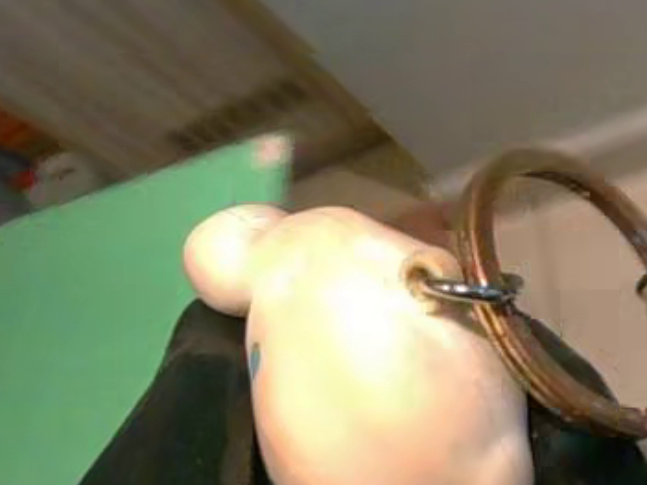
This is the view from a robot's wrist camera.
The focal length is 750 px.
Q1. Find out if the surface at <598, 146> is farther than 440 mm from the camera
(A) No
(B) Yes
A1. B

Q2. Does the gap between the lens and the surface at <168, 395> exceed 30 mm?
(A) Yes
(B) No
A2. A

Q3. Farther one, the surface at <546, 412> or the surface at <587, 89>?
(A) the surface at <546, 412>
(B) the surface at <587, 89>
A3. B

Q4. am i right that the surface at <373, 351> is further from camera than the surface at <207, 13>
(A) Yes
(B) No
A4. B

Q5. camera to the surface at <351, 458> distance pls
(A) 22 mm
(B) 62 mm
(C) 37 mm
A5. B

